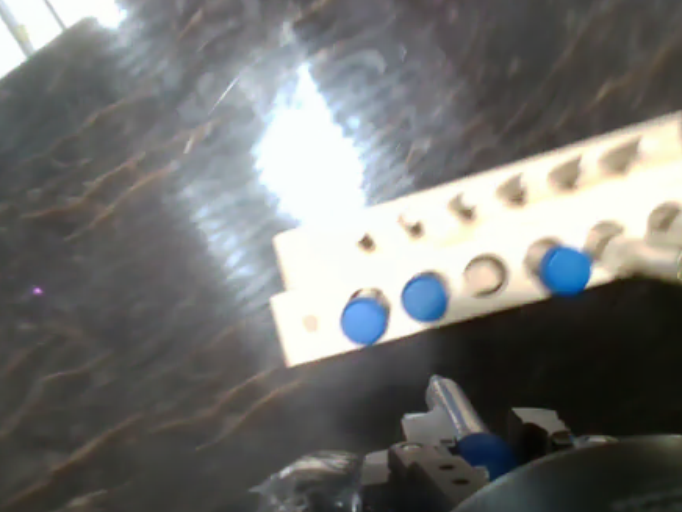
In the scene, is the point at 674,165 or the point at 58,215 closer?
the point at 674,165

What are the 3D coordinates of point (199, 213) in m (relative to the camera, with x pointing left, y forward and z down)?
(0.083, 0.420, -0.025)

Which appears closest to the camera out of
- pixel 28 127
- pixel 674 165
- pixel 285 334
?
pixel 285 334

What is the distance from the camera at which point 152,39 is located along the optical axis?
418mm

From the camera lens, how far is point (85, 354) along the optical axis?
42.4 cm

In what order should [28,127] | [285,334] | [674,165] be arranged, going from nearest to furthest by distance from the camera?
[285,334] < [674,165] < [28,127]

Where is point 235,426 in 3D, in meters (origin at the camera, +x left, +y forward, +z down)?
(0.063, 0.422, 0.102)

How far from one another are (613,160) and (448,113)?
0.316 ft

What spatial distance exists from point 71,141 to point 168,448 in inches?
7.47

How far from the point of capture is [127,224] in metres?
0.422

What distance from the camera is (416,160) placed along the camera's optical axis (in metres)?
0.414

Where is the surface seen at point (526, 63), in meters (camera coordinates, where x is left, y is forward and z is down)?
(-0.107, 0.408, -0.110)

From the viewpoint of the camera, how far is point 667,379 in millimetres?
414

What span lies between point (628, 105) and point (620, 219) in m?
0.109

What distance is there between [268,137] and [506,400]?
0.209 m

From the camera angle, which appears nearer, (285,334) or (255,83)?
(285,334)

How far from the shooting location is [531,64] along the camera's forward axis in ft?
1.339

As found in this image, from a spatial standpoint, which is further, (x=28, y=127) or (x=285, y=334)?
(x=28, y=127)

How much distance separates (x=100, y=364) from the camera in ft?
1.391

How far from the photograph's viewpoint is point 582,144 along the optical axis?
0.409 meters

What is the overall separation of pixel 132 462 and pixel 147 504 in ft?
0.088

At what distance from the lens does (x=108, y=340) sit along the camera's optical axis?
42.4cm

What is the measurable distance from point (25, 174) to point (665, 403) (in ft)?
1.313
